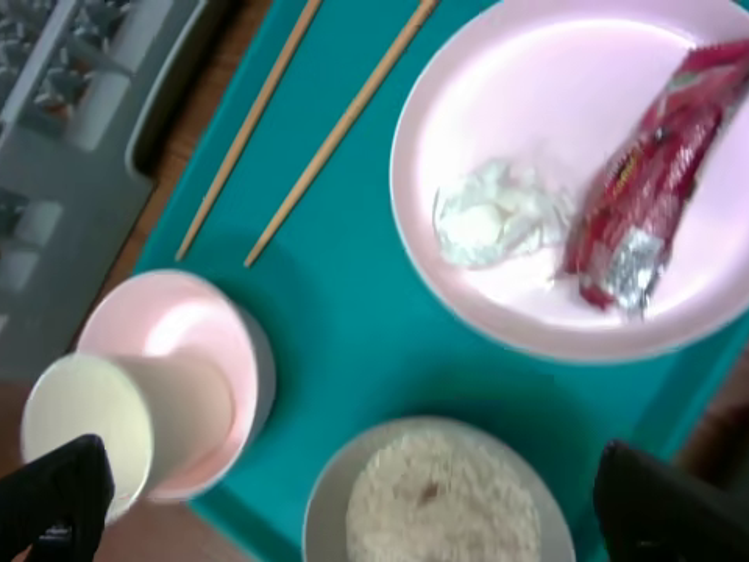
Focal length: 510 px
The gap between the jaw tips and the red foil wrapper is about 20.8 cm.
In the gripper's forward direction, the gap from the tips to the crumpled white tissue measures 15.4 cm.
Relative to the jaws, the side-to-side position of the crumpled white tissue is 6.4 cm to the right.
